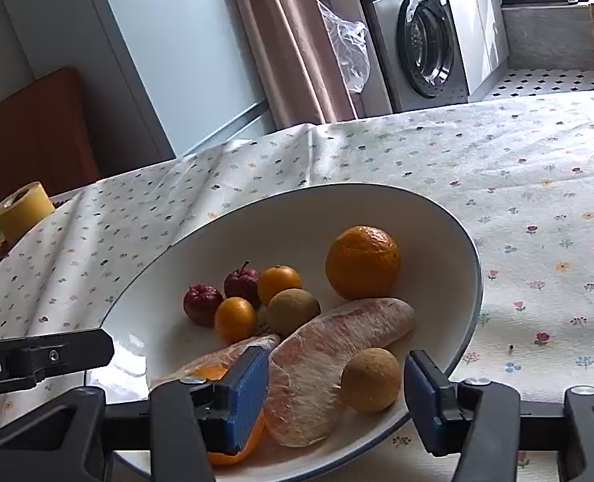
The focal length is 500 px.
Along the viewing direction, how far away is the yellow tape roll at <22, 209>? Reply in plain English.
Looking through the camera, the yellow tape roll at <22, 209> is about 546 millimetres away.
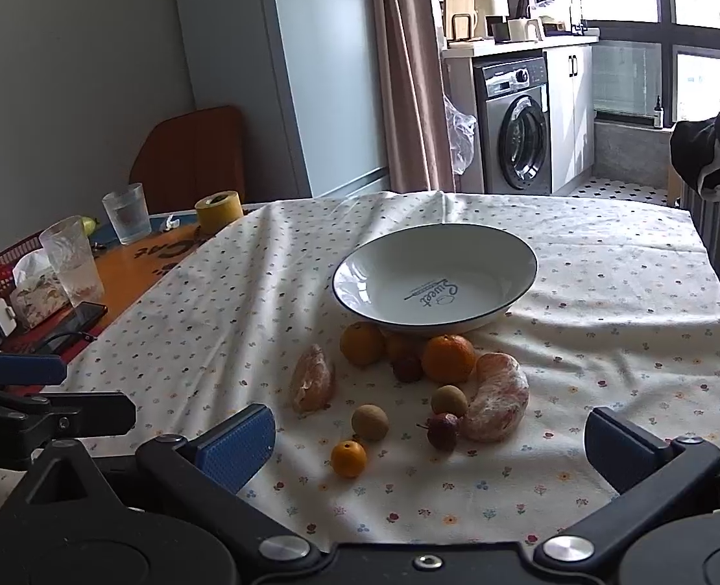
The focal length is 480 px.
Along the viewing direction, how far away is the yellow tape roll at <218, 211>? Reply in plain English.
Looking through the camera, the yellow tape roll at <218, 211> is about 785 millimetres away.
